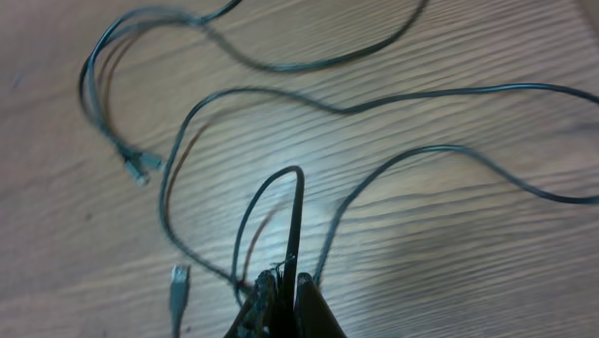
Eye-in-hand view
Q1. Need the farther of pixel (x=557, y=103) and pixel (x=69, y=113) from the camera.
A1. pixel (x=69, y=113)

Q2. Need the farther of pixel (x=144, y=90) and pixel (x=527, y=292) from the camera.
A2. pixel (x=144, y=90)

Q3. Depth estimate for pixel (x=569, y=316), please. [centimeters]
A3. 25.3 cm

Q4. Give me the depth of pixel (x=470, y=255). [centimeters]
A4. 27.0 cm

Q5. What's the 3D distance pixel (x=569, y=316) to pixel (x=69, y=113)? [centimeters]
A5. 50.9 cm

Q6. Can you estimate how far pixel (x=527, y=292) is from pixel (x=415, y=200)? [centimeters]
A6. 11.2 cm

